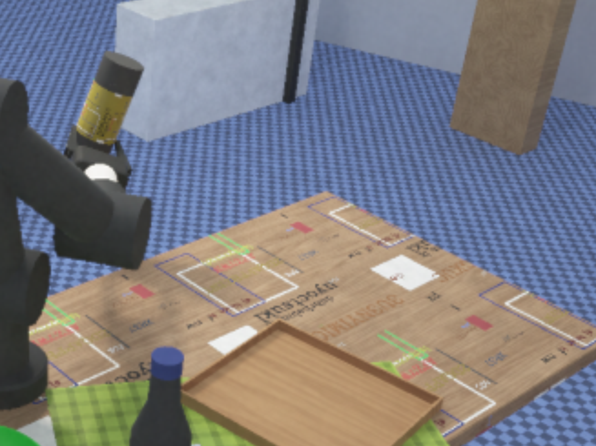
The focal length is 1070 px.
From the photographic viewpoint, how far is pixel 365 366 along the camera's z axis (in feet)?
4.543

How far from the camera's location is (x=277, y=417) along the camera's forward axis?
50.34 inches

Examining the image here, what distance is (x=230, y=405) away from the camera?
1287 mm

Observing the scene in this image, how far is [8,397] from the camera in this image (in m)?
1.208

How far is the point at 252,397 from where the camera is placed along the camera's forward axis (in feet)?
4.285

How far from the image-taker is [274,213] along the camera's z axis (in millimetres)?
1753

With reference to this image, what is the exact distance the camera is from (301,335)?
1428 millimetres

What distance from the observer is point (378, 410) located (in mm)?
1320

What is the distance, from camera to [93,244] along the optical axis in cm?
119.6

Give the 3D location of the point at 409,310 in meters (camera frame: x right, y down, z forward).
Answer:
(0.153, 0.124, 1.543)
